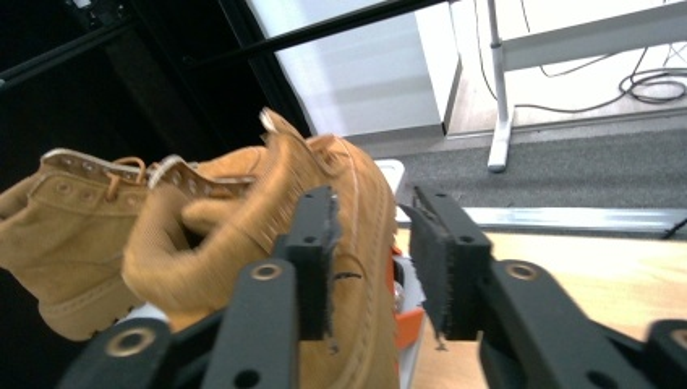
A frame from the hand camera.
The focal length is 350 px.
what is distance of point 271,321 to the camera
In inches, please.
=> Approximately 2.4in
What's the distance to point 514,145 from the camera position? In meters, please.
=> Approximately 1.522m
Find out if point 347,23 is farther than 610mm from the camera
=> Yes
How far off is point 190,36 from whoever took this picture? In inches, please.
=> Approximately 49.8in
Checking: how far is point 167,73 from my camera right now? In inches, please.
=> Approximately 52.6in
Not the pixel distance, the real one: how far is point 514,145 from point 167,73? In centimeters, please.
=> Approximately 144.6cm
